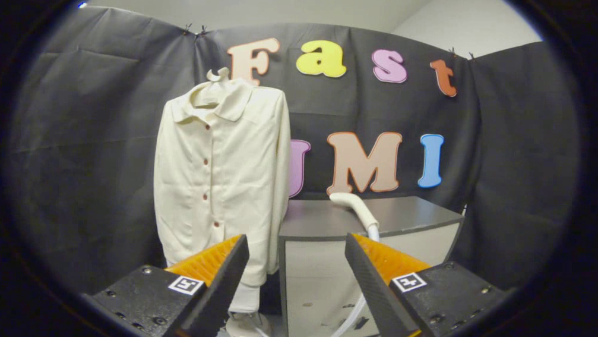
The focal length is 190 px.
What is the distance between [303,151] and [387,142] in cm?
38.6

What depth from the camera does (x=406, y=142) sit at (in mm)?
819

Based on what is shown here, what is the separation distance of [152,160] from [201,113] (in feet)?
1.327

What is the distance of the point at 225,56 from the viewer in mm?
784

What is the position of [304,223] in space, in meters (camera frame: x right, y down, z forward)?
(0.016, 0.168, 0.502)

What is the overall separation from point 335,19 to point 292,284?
156.4 cm

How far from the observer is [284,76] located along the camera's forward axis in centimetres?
79.8

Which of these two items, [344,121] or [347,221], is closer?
[347,221]

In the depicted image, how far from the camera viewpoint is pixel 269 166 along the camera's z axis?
1.538 ft

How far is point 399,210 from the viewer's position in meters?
0.568

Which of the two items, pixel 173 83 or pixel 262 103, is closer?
pixel 262 103

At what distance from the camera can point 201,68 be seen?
0.775 metres

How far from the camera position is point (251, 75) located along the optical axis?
79.6 centimetres

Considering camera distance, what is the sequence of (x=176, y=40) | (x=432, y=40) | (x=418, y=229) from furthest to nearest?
(x=432, y=40) > (x=176, y=40) > (x=418, y=229)

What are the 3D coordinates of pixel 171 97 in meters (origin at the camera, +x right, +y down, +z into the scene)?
(-0.575, -0.357, 0.685)

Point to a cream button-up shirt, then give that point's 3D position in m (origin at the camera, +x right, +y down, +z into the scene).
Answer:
(222, 176), at (-0.196, 0.026, 0.471)

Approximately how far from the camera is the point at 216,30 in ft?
2.527

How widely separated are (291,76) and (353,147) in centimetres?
46.3
